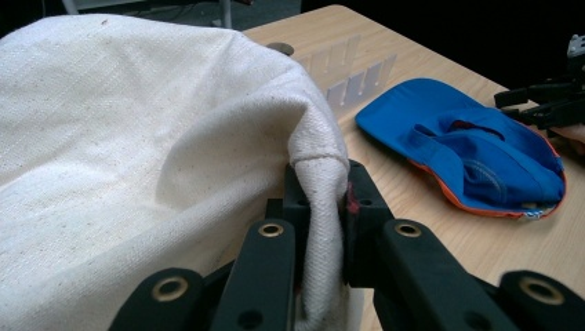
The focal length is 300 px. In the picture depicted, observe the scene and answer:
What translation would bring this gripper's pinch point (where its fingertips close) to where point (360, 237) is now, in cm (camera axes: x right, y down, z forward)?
(0.9, 1.2, -3.3)

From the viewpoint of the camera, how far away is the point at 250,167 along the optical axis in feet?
0.499

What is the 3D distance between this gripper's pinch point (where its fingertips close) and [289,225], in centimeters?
4.0

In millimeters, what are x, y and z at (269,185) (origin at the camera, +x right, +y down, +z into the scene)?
(-11, 10, 146)

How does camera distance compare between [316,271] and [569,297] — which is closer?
[569,297]

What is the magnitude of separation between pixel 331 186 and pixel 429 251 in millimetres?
32

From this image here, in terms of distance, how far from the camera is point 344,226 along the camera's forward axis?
0.283 feet

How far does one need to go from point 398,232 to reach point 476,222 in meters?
0.329

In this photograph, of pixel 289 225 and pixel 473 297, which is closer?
pixel 473 297

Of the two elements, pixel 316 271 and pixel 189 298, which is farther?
pixel 316 271

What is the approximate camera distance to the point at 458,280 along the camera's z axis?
5.7 cm

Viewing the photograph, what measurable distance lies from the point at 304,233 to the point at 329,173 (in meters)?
0.020

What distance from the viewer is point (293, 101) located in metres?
0.107

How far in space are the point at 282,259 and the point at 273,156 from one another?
0.082m

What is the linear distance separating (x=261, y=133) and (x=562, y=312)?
0.351ft

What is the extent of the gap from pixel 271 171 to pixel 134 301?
0.311 ft

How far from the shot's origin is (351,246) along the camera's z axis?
0.082 metres

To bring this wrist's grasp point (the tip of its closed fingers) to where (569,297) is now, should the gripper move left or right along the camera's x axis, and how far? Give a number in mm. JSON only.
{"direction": "right", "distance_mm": 42}

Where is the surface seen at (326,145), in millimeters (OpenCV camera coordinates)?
(10, -6, 94)

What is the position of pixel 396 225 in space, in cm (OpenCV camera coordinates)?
(2.6, 1.5, 7.4)

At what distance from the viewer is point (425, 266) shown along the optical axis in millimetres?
61

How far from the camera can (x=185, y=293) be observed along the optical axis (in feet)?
0.190

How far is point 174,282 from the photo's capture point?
61mm

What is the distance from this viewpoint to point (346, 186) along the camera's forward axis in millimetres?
92
